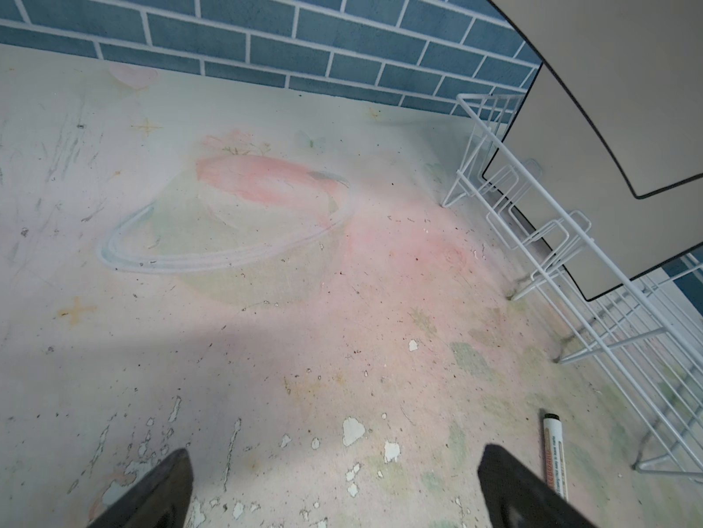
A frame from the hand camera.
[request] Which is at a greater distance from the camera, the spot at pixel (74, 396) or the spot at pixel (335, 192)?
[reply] The spot at pixel (335, 192) is more distant.
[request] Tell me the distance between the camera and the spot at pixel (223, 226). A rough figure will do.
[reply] That's 30 cm.
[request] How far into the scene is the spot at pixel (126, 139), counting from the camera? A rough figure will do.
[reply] Roughly 32 cm from the viewpoint.
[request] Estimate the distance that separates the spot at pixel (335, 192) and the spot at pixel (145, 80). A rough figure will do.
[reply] That's roughly 27 cm.
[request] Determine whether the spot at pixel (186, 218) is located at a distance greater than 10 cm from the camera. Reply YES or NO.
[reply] YES
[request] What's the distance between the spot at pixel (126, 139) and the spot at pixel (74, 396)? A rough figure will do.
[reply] It comes to 25 cm.
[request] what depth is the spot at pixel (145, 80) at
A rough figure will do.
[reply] The camera is 38 cm from the spot at pixel (145, 80).
